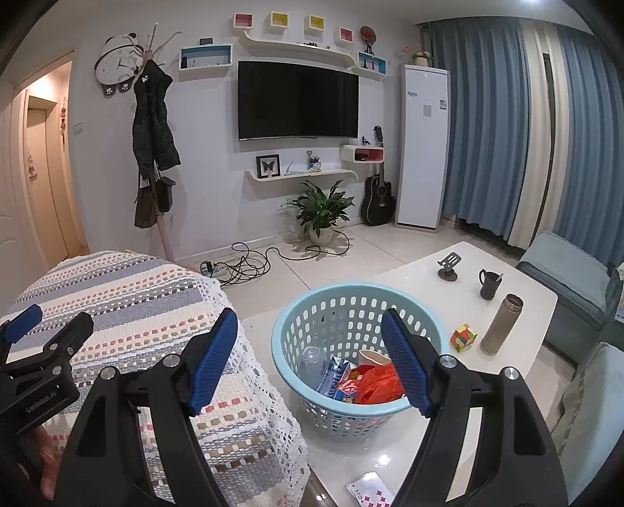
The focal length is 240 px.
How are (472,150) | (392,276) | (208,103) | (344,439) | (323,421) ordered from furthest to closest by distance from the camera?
(472,150)
(208,103)
(392,276)
(344,439)
(323,421)

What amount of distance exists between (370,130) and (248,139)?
122.2cm

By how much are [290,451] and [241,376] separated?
0.087 meters

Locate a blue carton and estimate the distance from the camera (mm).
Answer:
(331, 374), 415 mm

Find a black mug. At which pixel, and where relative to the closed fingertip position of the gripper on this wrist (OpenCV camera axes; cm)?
(489,283), offset (65.3, 7.5, 57.2)

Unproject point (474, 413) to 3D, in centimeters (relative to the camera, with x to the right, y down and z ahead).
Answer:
(37.4, 36.9, 36.0)

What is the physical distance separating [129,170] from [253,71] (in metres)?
1.112

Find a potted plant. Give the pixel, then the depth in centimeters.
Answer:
[321,210], 174.7 centimeters

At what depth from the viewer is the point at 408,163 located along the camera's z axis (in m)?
2.074

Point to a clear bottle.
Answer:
[310, 358]

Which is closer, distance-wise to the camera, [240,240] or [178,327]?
[178,327]

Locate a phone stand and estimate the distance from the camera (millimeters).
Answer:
(448,267), 853 millimeters

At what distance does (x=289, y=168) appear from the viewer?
184.7 centimetres

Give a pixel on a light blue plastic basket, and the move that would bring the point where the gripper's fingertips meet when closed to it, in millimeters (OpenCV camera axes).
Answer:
(304, 324), offset (-13, 91, 288)

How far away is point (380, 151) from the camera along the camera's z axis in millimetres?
2052

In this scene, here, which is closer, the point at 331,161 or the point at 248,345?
the point at 248,345

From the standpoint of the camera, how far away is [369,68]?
1741 millimetres

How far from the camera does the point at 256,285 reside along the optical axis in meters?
1.520

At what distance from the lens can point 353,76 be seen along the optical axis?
167.3 centimetres

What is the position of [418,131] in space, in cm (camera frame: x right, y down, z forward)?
(101.4, -115.2, 189.7)

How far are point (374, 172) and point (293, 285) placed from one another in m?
1.468

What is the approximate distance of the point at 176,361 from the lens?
0.222 ft

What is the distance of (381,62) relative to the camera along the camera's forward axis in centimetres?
175.3
